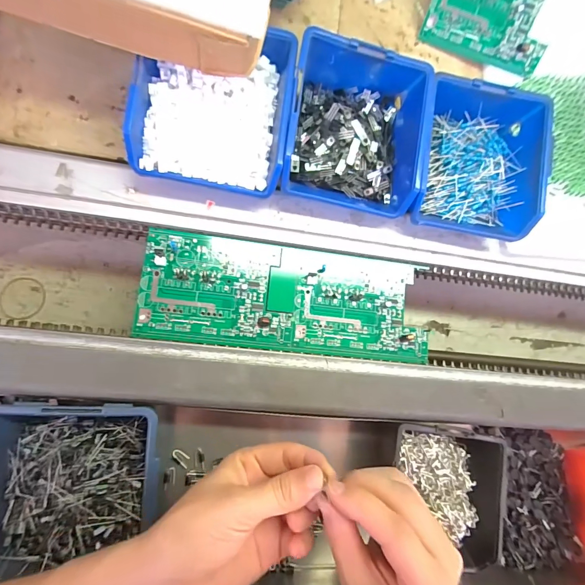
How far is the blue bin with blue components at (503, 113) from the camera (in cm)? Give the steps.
Opposite edges: (499, 85), (472, 235)
Real size: about 14.3 cm
Size in pixels = sqrt((499 - 472)^2 + (235 - 85)^2) = 152 px
Focal length: about 350 px
Distance from the camera = focal length * real size / size in pixels = 350 * 14.3 / 152 = 32.9 cm
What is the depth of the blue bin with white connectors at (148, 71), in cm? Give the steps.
Opposite edges: (124, 113), (290, 112)
Real size: about 13.8 cm
Size in pixels = sqrt((290 - 124)^2 + (113 - 112)^2) = 166 px
Distance from the camera = focal length * real size / size in pixels = 350 * 13.8 / 166 = 29.1 cm
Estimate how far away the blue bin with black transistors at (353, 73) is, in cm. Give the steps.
Opposite edges: (370, 44), (346, 207)
Real size: about 14.7 cm
Size in pixels = sqrt((370 - 346)^2 + (207 - 44)^2) = 165 px
Distance from the camera = focal length * real size / size in pixels = 350 * 14.7 / 165 = 31.2 cm
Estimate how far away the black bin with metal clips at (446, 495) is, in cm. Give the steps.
Opposite edges: (466, 427), (466, 570)
Real size: about 13.5 cm
Size in pixels = 570 - 427 = 143 px
Distance from the camera = focal length * real size / size in pixels = 350 * 13.5 / 143 = 33.0 cm
